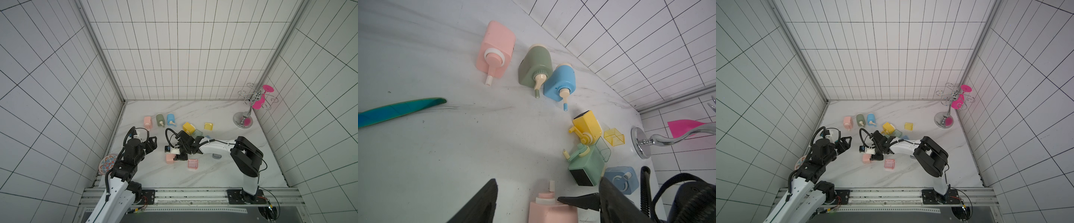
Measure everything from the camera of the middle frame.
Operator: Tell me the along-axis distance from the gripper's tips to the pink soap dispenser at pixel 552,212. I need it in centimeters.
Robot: Approximately 4.9 cm.
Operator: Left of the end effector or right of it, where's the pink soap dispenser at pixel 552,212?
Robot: Right!
